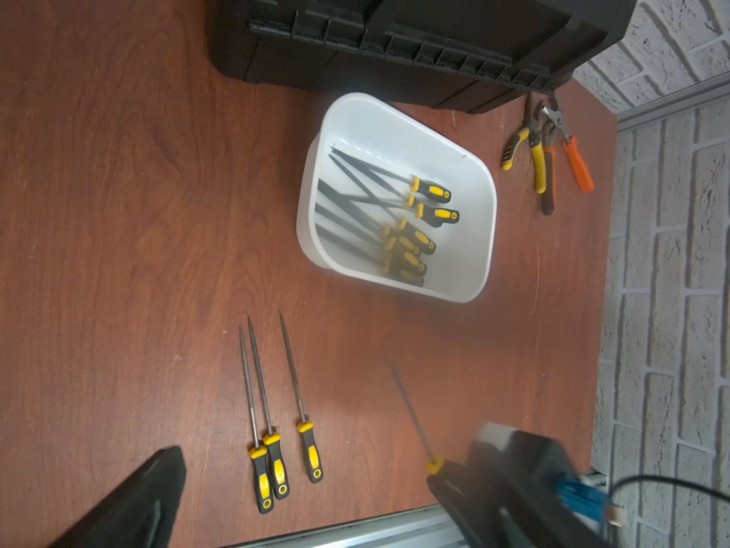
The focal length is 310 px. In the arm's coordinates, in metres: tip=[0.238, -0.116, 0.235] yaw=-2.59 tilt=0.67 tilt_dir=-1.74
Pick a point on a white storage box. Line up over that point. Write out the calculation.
White storage box: pixel (462, 266)
Where the gripper would land: (217, 342)
Offset right in the picture ≈ 0.293 m
Offset up in the picture ≈ 0.073 m
Picture right, in the arm's axes = (cos(yaw), sin(yaw)) = (cos(-2.59), sin(-2.59)) = (-0.852, -0.524)
Picture up, in the arm's axes = (-sin(yaw), cos(yaw)) = (0.524, -0.852)
Move = offset right * picture right + offset up * picture up = 0.293 * (-0.852, -0.524) + 0.073 * (0.524, -0.852) = (-0.211, -0.216) m
Target = tip + move = (0.238, -0.116) + (-0.211, -0.216) = (0.027, -0.332) m
Length of the move = sqrt((-0.211)^2 + (-0.216)^2) = 0.302 m
Lined up before the move (within 0.02 m)? 0.302 >= 0.02, so no
